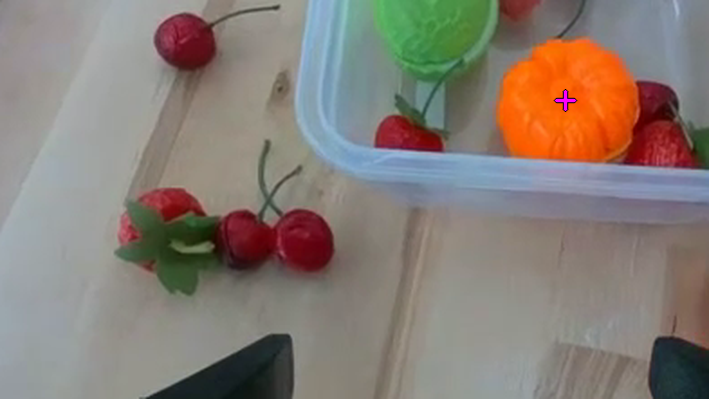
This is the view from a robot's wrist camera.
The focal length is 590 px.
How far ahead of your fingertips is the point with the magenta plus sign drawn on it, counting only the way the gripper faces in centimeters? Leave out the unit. 11.8
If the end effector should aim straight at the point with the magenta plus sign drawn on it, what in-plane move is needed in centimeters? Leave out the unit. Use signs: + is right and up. (+4.1, +3.7)
